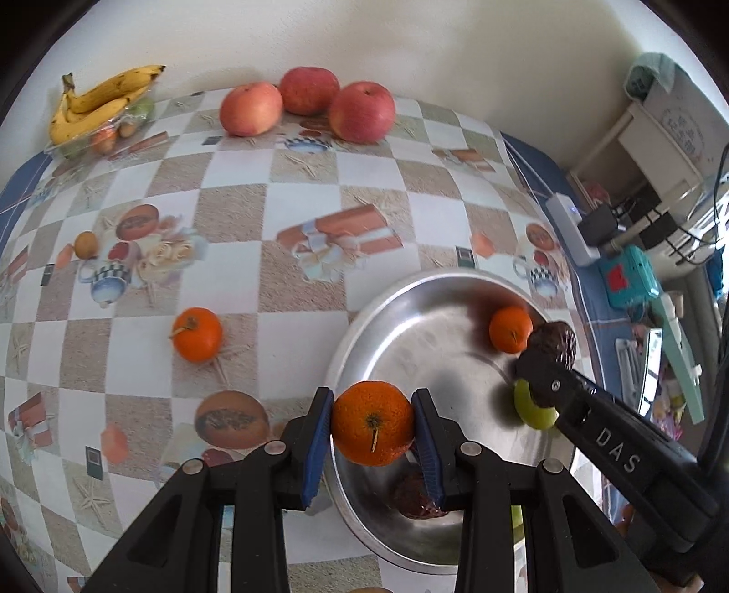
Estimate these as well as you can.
Input: Distance between the spot at (200,429) and the spot at (481,437) please
(Unit: centimetres)
Output: They're about 21.6 cm apart.
Input: How much distance separates the camera from the spot at (439,177)? (Unit: centimetres)
Output: Its depth is about 28.6 cm.
Input: Please tell me the depth of the spot at (519,305) as seen from the camera. (Unit: centimetres)
Output: It's about 22.7 cm away.
